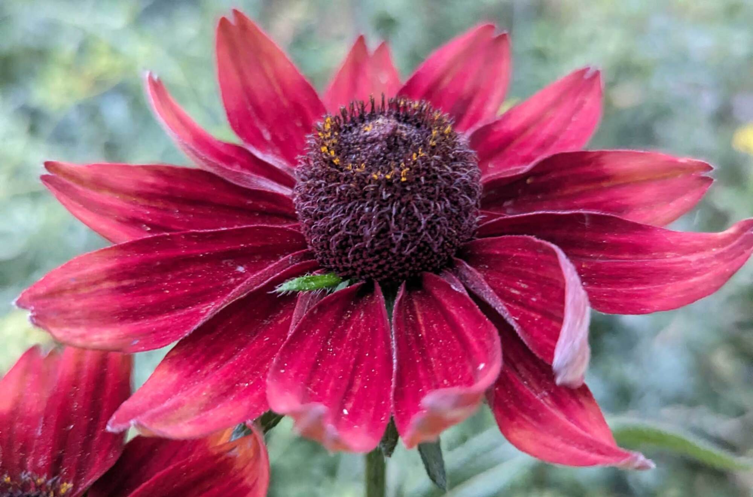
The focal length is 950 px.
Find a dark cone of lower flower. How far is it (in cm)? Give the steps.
Pixel: (387, 190)
Edge pixels: (305, 236), (468, 147)
Size in the image = sqrt((468 - 305)**2 + (236 - 147)**2) = 186 px
Physical size ~ 2.0 cm
Distance = focal length * physical size / size in the image = 950 * 2.0 / 186 = 10.2 cm
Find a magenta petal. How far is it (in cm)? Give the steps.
Pixel: (156, 284)
Edge pixels: (31, 318), (305, 244)
Size in the image = sqrt((305 - 31)**2 + (318 - 244)**2) = 284 px
Physical size ~ 2.8 cm
Distance = focal length * physical size / size in the image = 950 * 2.8 / 284 = 9.4 cm
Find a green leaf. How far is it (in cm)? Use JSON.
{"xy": [310, 283], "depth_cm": 9.6}
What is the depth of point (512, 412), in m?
0.09
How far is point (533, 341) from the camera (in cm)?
9.1
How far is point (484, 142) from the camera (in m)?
0.12
